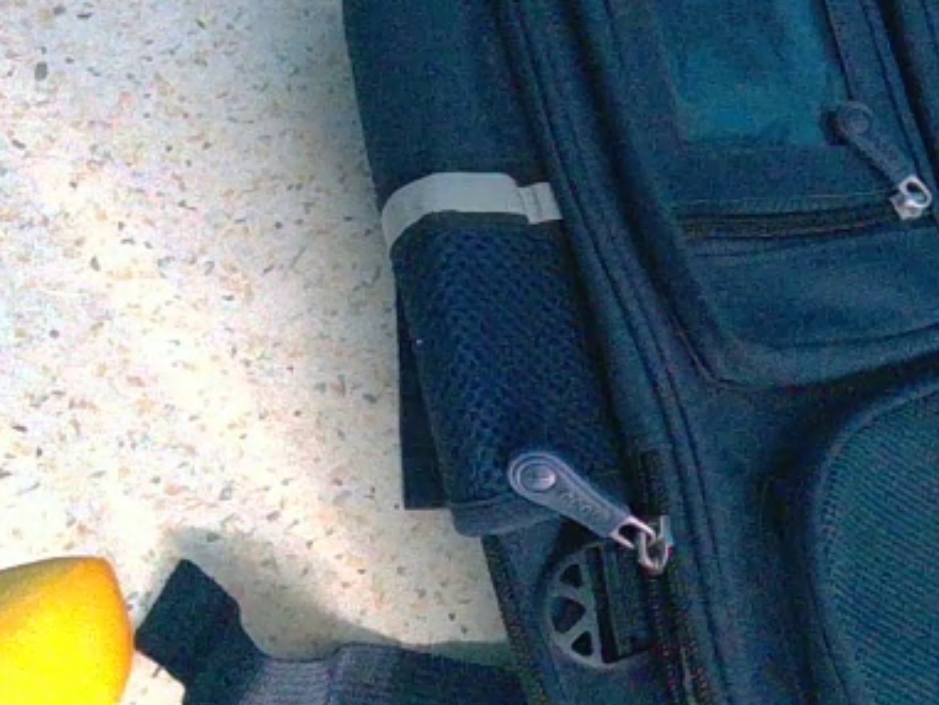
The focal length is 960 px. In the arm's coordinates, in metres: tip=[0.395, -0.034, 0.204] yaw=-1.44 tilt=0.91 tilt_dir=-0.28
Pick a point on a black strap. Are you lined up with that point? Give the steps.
Black strap: pixel (331, 688)
Spot straight below the gripper: (277, 605)
Gap right in the image ≈ 0.013 m
Gap up in the image ≈ -0.020 m
Image right, in the arm's axes = (cos(yaw), sin(yaw)) = (cos(-1.44), sin(-1.44)) = (0.130, -0.991)
Image up, in the arm's axes = (-sin(yaw), cos(yaw)) = (0.991, 0.130)
Move = gap right * image right + gap up * image up = 0.013 * (0.130, -0.991) + (-0.020) * (0.991, 0.130) = (-0.018, -0.015) m
New position = tip + move = (0.395, -0.034) + (-0.018, -0.015) = (0.377, -0.049) m
Distance to move = sqrt((-0.018)^2 + (-0.015)^2) = 0.023 m
Lined up (within 0.02 m)? 0.023 >= 0.02, so no
